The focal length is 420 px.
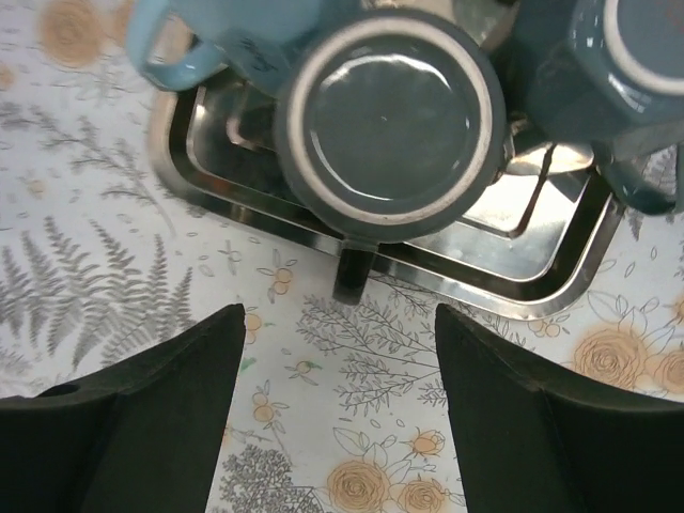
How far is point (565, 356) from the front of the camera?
0.802ft

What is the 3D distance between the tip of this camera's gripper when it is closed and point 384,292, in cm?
10.2

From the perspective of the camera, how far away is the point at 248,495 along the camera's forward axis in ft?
0.914

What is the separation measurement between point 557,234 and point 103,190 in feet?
0.879

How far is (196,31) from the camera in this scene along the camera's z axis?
156 mm

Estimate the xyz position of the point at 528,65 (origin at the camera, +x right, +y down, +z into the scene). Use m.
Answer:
(0.063, -0.066, 0.141)

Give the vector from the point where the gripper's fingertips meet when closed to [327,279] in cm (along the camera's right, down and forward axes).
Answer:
(-0.7, -0.8, 10.1)

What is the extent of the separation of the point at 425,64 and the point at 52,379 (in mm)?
299

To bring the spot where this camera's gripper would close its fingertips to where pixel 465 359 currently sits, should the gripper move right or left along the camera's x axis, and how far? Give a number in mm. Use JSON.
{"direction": "right", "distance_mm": 35}

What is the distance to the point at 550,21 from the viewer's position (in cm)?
12.8

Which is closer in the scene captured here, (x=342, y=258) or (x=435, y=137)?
(x=435, y=137)

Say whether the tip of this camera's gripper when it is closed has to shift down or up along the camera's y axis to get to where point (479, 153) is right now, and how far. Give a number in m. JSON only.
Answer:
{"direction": "up", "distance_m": 0.056}

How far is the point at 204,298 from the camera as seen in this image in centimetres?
25.9

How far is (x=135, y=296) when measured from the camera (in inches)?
10.35

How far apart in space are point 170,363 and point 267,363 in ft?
0.575

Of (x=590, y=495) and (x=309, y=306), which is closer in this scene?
(x=590, y=495)

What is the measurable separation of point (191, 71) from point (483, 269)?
0.187 meters

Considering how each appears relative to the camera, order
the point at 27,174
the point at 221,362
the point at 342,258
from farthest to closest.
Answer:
1. the point at 27,174
2. the point at 342,258
3. the point at 221,362

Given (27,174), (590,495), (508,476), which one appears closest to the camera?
(590,495)

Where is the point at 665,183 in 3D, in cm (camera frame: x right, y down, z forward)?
(17.5, -4.2, 22.5)

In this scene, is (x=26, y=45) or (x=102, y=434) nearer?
(x=102, y=434)

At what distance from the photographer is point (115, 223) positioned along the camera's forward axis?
0.841 feet

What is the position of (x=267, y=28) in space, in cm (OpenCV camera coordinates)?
(-2.6, -8.1, 14.5)

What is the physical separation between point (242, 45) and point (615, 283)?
22.8 cm

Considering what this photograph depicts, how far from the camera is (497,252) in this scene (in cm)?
23.7

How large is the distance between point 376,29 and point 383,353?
0.176 metres

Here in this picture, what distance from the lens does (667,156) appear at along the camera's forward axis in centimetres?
22.2
